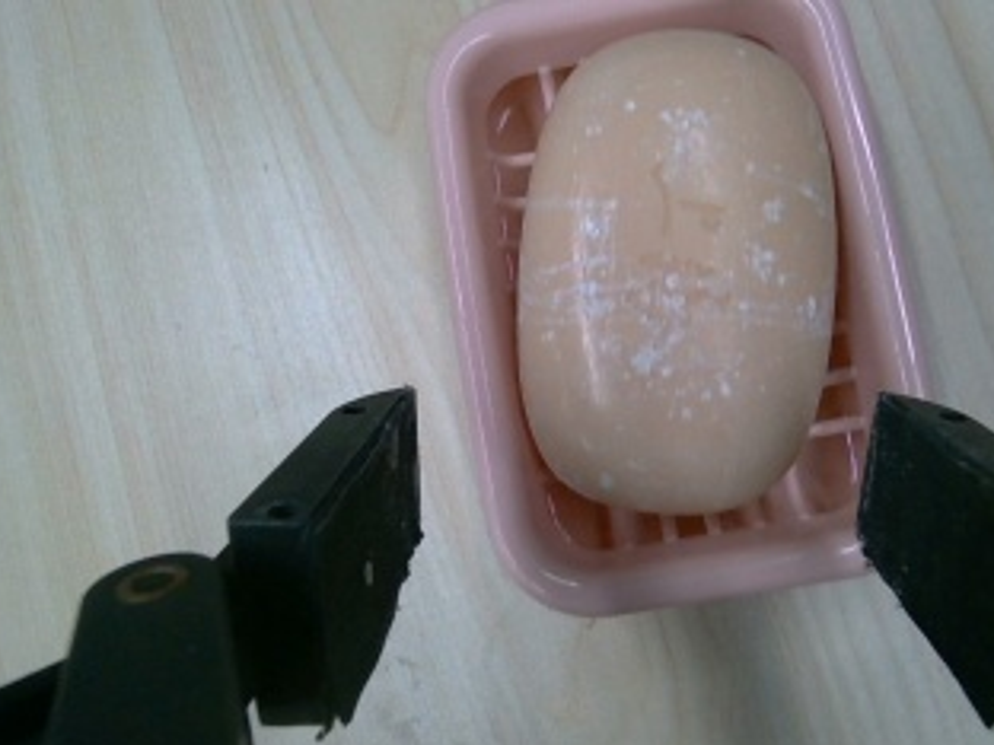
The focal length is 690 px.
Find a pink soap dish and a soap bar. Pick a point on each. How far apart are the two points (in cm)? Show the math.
Pink soap dish: pixel (600, 561), depth ≈ 12.8 cm
Soap bar: pixel (680, 218), depth ≈ 11.7 cm
Difference in the image plane ≈ 6.2 cm
Depth difference = 12.8 − 11.7 = 1.1 cm
Total distance = √(difference in the image plane² + depth difference²) = √(6.2² + 1.1²) = 6.3 cm
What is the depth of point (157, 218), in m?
0.172
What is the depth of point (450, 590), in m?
0.159
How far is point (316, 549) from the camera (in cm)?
6.6
